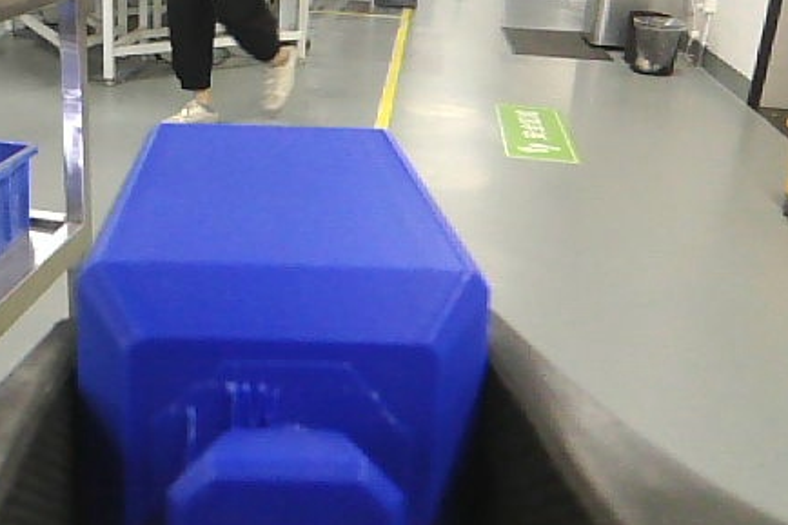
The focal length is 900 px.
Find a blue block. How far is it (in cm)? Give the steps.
Position in the image: (276, 280)
Endpoints: (79, 365), (482, 370)
Size in pixels = √((482 - 79)² + (370 - 365)²) = 403 px
Real size ≈ 4.4 cm
Depth = focal length · real size / size in pixels = 900 · 4.4 / 403 = 9.8 cm
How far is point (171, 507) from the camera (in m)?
0.09
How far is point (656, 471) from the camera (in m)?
0.08
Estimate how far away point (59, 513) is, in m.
0.09
